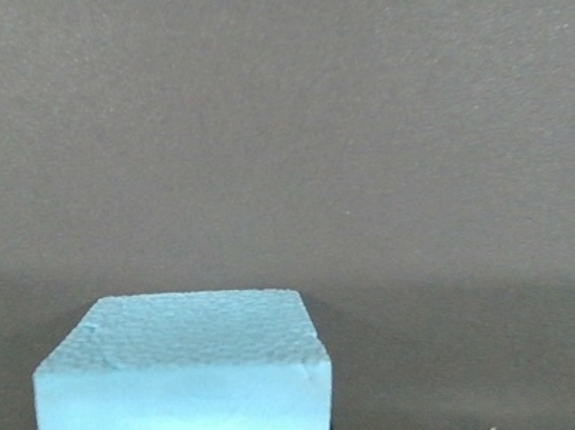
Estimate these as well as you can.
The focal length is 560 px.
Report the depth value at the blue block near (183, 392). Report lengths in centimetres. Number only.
10.6
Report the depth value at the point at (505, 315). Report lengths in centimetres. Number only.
17.1
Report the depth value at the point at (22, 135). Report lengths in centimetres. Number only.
15.6
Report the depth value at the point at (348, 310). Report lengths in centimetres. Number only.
16.7
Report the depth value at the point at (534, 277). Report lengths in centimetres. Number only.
17.1
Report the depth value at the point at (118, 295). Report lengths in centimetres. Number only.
16.1
